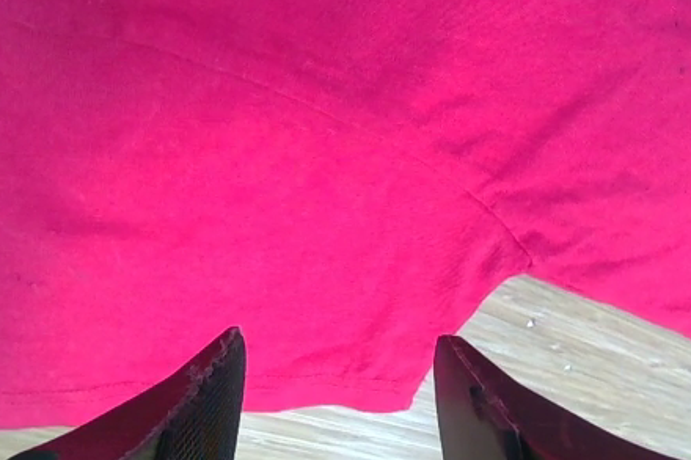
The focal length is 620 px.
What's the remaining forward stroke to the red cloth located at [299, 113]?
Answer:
7.5 cm
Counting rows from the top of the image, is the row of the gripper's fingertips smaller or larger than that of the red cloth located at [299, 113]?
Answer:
Larger
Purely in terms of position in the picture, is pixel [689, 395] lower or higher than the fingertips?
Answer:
Lower
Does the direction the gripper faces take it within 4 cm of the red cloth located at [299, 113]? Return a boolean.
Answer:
True
